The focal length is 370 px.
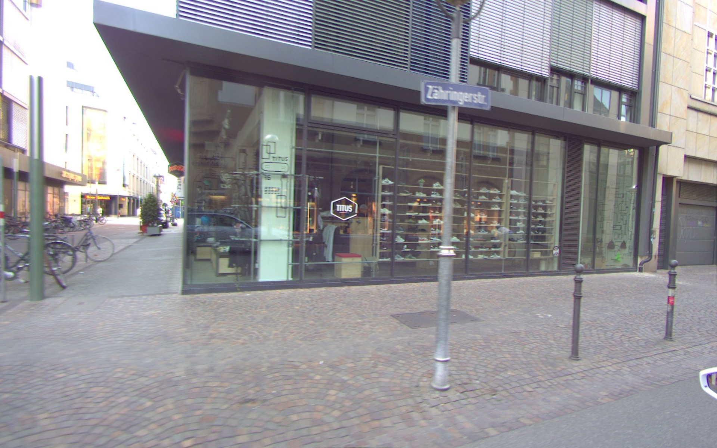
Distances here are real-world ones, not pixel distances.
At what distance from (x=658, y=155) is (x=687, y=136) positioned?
2047 millimetres

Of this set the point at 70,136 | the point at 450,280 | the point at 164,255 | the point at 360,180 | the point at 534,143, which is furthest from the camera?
the point at 70,136

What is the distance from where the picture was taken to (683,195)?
14.1 metres

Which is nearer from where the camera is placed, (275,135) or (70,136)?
(275,135)

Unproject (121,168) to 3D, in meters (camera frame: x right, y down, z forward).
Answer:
(-40.29, -9.40, 61.66)

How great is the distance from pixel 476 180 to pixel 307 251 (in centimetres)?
1235

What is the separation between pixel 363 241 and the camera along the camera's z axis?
919 centimetres

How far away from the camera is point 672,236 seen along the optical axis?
46.7 feet

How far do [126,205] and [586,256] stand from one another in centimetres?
7912

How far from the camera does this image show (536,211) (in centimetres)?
982

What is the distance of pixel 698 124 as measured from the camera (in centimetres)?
1320

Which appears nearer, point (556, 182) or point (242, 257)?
point (242, 257)

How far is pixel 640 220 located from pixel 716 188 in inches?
269

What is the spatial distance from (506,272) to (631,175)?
6.21 meters

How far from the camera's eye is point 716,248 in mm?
15094

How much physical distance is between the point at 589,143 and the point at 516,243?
11.7ft

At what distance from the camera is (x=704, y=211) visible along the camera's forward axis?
1501 cm

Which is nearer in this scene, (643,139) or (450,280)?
(450,280)

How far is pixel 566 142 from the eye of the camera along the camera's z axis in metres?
10.3

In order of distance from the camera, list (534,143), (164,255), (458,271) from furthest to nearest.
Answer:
(164,255) → (534,143) → (458,271)

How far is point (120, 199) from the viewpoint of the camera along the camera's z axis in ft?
214

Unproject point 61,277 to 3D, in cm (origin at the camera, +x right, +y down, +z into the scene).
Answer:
(-547, 88, 671)

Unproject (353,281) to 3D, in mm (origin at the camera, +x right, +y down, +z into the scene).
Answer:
(-164, 1086, 7621)
